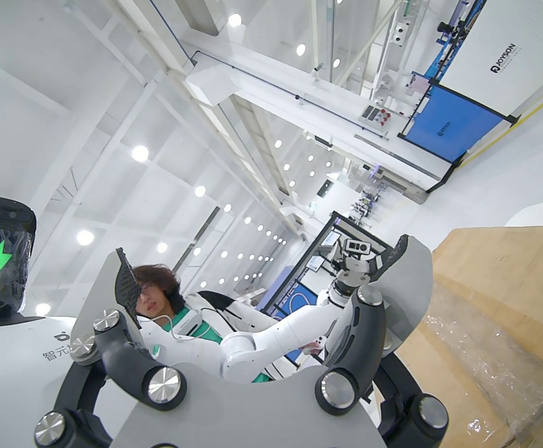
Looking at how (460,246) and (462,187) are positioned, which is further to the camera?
(462,187)

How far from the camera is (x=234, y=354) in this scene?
602 mm

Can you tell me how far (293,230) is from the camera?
22.634 feet

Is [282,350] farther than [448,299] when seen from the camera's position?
Yes

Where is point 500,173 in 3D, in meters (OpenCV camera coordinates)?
(2.324, -0.518, 2.299)

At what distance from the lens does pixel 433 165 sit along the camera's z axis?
4.221 m

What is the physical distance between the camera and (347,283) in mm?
575

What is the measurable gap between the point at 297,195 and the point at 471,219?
469.0cm

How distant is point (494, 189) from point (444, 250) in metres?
2.723

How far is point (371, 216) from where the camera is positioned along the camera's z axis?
5638mm

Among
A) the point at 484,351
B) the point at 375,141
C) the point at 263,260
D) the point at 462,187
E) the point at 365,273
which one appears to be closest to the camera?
the point at 484,351

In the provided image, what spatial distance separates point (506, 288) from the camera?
190 millimetres

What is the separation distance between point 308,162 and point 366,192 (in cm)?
183.0

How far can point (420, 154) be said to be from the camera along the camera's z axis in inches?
169.97

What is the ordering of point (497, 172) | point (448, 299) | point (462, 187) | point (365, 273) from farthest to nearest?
point (462, 187) > point (497, 172) > point (365, 273) > point (448, 299)

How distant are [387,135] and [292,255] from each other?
13.096 ft

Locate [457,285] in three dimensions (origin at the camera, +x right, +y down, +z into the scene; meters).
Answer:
(0.211, 0.070, 0.263)

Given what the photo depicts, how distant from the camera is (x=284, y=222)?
7028 millimetres

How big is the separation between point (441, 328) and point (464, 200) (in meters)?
3.321

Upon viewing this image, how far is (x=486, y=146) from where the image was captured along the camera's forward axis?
3.055m

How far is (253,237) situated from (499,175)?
17.786 ft

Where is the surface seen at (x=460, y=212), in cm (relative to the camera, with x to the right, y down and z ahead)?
(218.3, -13.7, 269.6)

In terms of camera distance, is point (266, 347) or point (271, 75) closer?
point (266, 347)
